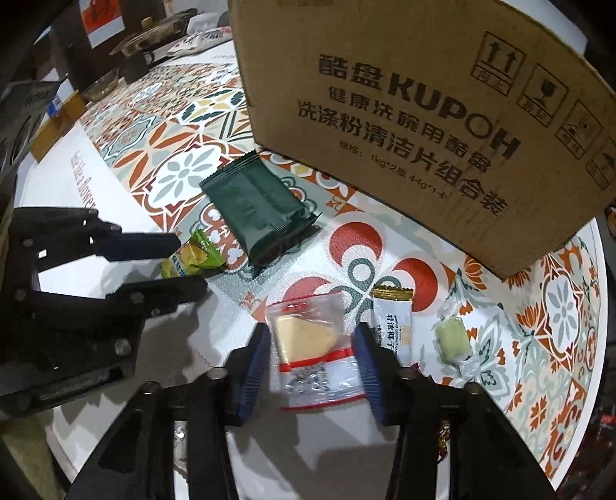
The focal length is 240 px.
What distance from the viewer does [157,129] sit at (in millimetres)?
220

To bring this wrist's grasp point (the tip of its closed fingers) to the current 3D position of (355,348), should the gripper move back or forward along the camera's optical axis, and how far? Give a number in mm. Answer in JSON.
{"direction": "back", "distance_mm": 20}

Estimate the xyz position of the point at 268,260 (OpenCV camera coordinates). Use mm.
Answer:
(-26, -3, 142)

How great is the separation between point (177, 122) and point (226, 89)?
89 millimetres

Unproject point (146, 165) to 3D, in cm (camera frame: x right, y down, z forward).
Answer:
(-17.4, -10.5, 19.0)

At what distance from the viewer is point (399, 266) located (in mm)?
142

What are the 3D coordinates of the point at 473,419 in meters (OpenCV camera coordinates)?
(0.049, 0.047, 0.048)

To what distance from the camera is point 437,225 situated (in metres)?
0.14

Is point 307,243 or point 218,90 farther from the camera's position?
point 218,90

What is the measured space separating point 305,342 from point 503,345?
5.38 inches

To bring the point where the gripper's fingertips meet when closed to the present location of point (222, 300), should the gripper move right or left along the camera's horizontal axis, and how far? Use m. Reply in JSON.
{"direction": "left", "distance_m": 0.054}

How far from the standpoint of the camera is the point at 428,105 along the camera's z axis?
79mm

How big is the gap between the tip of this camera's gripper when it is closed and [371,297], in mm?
38

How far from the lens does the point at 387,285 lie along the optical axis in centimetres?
13.7

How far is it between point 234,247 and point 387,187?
10.7cm

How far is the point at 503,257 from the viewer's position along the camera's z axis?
0.391 ft

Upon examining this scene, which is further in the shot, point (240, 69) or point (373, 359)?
point (240, 69)

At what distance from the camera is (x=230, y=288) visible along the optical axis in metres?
0.14

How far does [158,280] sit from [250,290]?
0.05 meters

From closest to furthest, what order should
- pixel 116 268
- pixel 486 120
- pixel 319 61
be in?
pixel 486 120 → pixel 319 61 → pixel 116 268

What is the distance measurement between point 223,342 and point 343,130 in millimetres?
141

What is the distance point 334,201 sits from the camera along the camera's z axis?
0.531ft

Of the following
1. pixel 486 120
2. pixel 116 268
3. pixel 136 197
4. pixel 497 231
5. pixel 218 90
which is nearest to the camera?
pixel 486 120

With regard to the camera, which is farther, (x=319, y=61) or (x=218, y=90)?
(x=218, y=90)

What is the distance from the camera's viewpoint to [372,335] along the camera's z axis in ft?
0.34

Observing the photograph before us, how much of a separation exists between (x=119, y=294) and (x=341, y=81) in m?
0.15

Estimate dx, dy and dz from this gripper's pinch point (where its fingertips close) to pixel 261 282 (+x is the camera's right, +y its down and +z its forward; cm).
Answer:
(-3.1, -2.6, 1.0)
